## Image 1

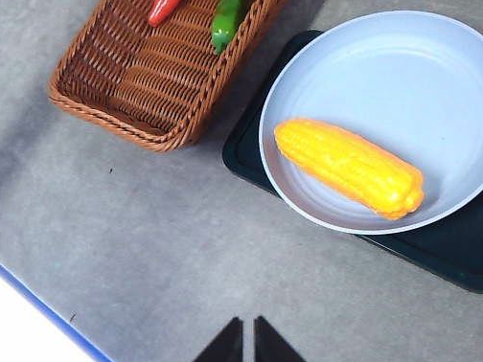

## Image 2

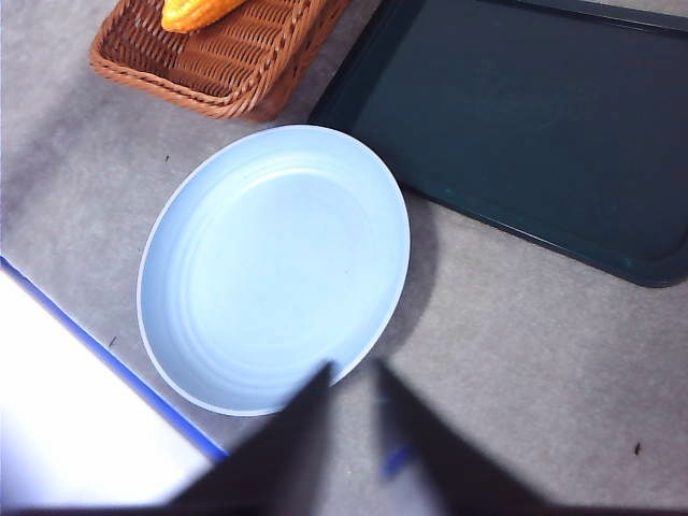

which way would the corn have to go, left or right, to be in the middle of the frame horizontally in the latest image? right
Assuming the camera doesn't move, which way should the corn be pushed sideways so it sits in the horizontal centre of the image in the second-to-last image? left
